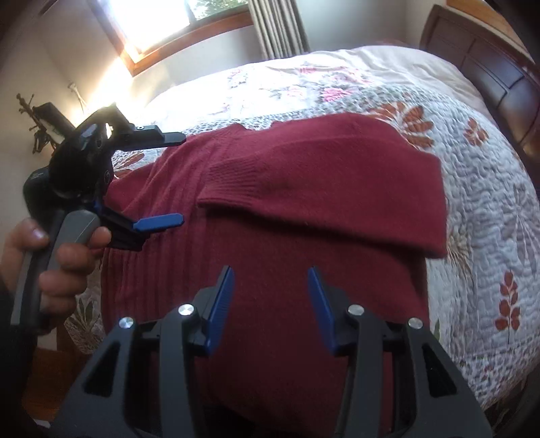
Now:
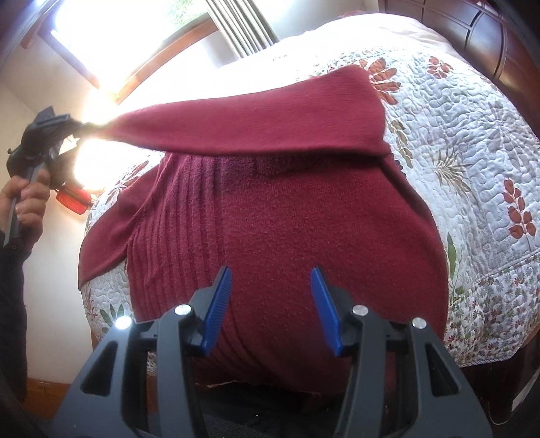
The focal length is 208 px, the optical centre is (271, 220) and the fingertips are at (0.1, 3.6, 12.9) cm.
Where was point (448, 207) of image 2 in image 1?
[445, 290]
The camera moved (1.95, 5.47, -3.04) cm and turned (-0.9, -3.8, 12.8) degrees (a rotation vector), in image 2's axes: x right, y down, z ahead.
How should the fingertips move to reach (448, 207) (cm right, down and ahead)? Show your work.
Match in image 1: (445, 290)
Lens distortion: too large to triangulate
Depth: about 21.5 cm
Right of the camera: about 25.0 cm
Down from the camera: about -1.8 cm
Offset = (right, down, depth) - fingertips = (25.0, -1.8, 21.5) - (0.1, 3.6, 12.9) = (24.9, -5.4, 8.6) cm
If I closed now, would that point be between the fingertips? no
